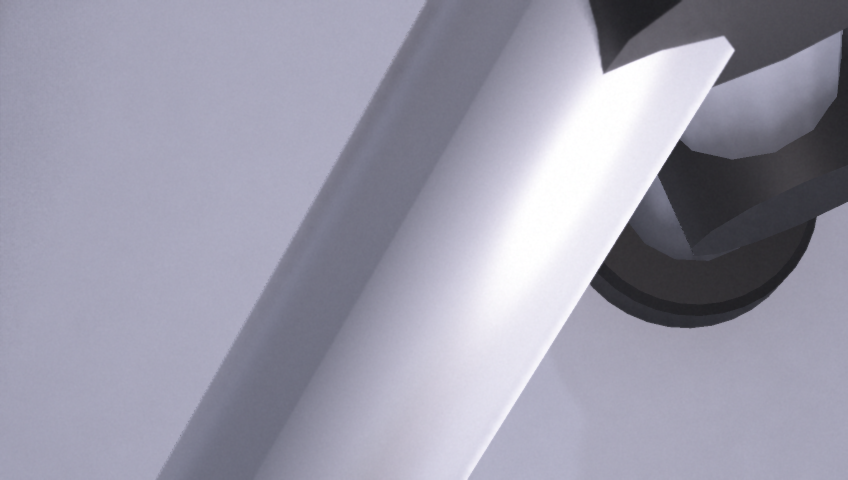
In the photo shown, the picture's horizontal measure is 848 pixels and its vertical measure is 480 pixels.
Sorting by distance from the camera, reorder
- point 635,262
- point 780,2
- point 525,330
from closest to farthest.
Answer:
point 780,2 < point 525,330 < point 635,262

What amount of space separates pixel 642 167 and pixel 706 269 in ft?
1.170

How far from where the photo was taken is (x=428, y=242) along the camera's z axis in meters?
0.349

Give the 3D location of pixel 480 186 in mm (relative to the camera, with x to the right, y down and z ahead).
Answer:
(11, -11, 344)

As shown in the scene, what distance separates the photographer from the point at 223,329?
73.2 cm

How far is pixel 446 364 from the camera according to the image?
356mm

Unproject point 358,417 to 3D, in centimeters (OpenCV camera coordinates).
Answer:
(-1.4, 3.7, 35.8)

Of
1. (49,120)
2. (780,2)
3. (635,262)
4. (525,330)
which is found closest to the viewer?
(780,2)

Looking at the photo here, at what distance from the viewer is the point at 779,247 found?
0.704 metres

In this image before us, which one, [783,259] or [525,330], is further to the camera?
[783,259]

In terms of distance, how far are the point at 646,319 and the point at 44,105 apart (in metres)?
0.280

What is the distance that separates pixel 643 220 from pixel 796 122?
0.170 m

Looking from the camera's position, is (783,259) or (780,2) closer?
(780,2)

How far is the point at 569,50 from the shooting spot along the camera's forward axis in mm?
336

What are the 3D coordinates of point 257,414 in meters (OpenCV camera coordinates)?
(-0.036, 0.037, 0.367)

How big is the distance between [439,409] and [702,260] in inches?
14.21

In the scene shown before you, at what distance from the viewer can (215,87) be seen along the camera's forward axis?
29.83 inches

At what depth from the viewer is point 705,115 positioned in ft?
1.612

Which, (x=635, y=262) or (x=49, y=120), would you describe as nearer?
(x=635, y=262)

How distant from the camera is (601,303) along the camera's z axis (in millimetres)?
734

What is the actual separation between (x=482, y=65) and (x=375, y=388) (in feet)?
0.232

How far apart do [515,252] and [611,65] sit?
0.044m

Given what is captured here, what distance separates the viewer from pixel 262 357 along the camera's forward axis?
1.205 feet
